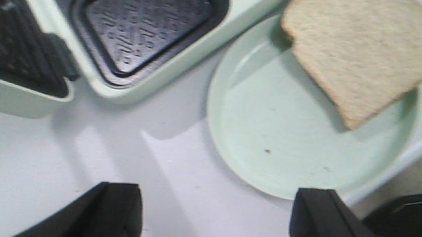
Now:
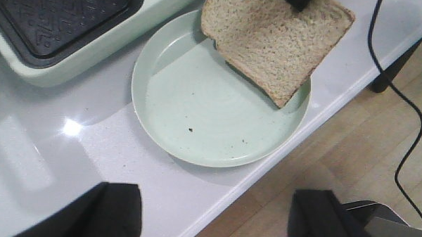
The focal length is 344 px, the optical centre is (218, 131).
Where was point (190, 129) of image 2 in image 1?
[268, 151]
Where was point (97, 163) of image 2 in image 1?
[172, 182]
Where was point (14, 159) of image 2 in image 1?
[94, 172]
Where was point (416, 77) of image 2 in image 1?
out of view
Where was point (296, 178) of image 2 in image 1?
hidden
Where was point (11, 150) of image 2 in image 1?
[91, 163]
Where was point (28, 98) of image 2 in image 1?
[105, 109]
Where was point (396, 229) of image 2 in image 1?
out of view
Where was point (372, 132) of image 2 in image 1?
out of view
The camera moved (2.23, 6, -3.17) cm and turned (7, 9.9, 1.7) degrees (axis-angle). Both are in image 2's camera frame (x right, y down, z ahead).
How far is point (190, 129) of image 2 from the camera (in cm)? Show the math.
In image 1: (268, 151)
Lens distortion: small
With the camera's turn undone = (268, 151) rotated by (-7, -9.9, -1.7) degrees = (210, 193)
Parallax in y = 193 - 129 = 64 px
Pixels from centre = 193 - 131 = 62 px
Depth = (focal length * move down - pixels from centre * move ahead) / parallax = (344 * 6 - 62 * (-3.17)) / 64 = (2064 - (-196.54)) / 64 = 2260.54 / 64 = 35.3 cm
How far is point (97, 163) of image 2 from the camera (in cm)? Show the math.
In image 1: (172, 182)
Lens distortion: small
With the camera's turn undone = (172, 182) rotated by (-7, -9.9, -1.7) degrees = (110, 231)
Parallax in y = 231 - 163 = 68 px
Pixels from centre = 231 - 131 = 100 px
Depth = (focal length * move down - pixels from centre * move ahead) / parallax = (344 * 6 - 100 * (-3.17)) / 68 = (2064 - (-317)) / 68 = 2381 / 68 = 35.0 cm
